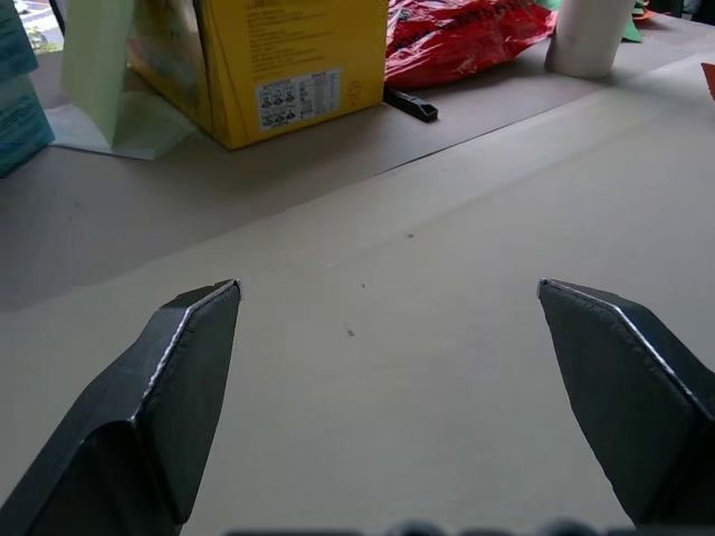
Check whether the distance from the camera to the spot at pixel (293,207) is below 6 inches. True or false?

False.

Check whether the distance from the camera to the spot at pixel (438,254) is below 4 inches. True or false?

False.

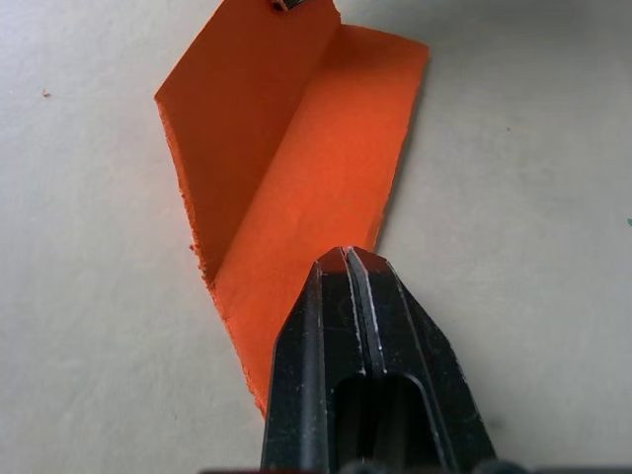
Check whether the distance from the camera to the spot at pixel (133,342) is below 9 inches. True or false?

True.

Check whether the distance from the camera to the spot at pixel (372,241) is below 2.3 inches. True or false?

False.

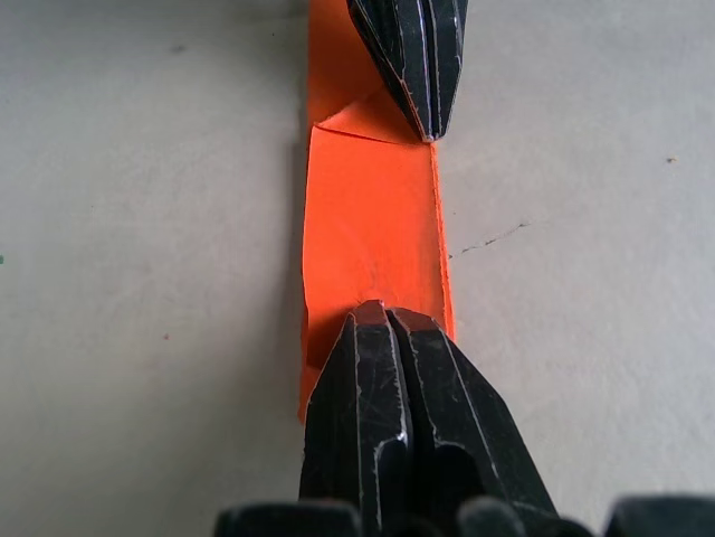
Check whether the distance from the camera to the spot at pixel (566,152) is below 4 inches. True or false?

False.

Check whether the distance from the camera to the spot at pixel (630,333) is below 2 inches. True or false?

False.

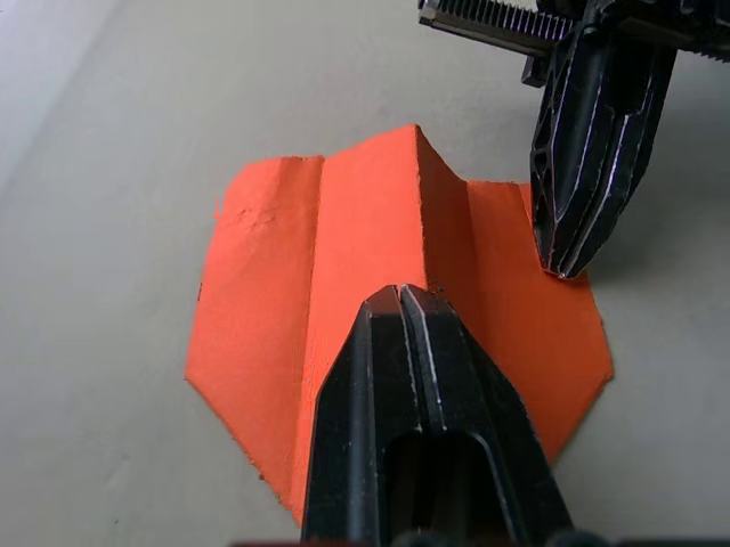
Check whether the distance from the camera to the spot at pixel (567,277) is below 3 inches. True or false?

False.

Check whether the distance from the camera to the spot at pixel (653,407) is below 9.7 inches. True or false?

True.

